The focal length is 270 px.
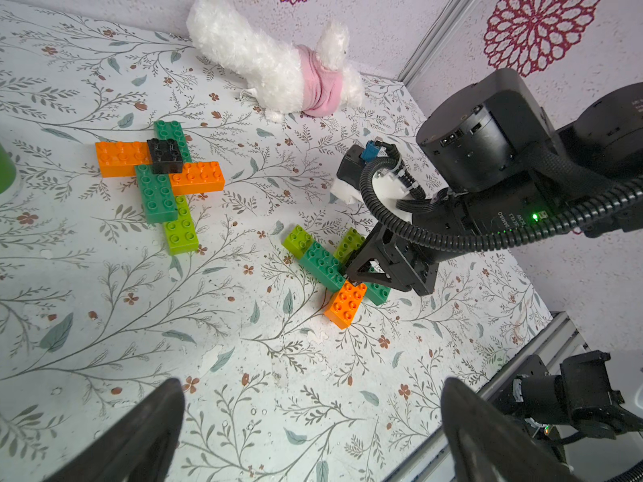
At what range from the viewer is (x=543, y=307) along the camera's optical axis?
60.3 cm

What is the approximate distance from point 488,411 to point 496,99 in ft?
0.55

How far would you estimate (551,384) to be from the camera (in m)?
0.40

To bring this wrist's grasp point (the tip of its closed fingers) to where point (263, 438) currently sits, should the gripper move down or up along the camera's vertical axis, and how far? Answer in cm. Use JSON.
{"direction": "down", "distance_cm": 13.8}

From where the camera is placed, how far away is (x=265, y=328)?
32.2cm

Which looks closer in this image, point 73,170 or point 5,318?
point 5,318

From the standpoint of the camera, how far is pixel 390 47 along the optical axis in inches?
28.80

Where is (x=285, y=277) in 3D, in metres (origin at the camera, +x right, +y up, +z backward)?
(-0.049, -0.046, -0.362)

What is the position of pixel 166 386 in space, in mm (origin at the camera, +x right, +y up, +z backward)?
(-51, -45, -88)

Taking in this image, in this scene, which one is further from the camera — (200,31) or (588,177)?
(200,31)

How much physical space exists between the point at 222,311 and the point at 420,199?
246 millimetres

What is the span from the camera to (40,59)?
0.34 metres

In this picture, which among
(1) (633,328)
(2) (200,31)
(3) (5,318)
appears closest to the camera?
(3) (5,318)

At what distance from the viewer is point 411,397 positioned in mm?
368

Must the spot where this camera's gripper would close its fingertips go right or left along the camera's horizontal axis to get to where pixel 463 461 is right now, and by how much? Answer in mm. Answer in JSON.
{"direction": "right", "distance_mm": 45}

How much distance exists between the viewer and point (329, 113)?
0.52 metres

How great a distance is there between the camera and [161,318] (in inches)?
11.04

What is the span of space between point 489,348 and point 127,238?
56.7 centimetres

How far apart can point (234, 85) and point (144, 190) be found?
280 mm

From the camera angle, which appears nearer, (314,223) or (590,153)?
(590,153)

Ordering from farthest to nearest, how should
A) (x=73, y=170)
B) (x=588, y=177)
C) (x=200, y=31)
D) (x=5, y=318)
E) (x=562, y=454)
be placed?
1. (x=562, y=454)
2. (x=200, y=31)
3. (x=73, y=170)
4. (x=5, y=318)
5. (x=588, y=177)

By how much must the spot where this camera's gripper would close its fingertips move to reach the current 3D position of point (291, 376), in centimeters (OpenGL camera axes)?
(-3.3, -9.7, -21.7)

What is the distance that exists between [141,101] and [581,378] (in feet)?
2.32

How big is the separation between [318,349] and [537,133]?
0.953 ft

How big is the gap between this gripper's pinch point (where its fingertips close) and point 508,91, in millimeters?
188

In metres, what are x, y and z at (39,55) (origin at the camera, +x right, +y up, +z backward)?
(-0.373, 0.231, -0.346)

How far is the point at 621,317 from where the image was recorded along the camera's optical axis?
58.2cm
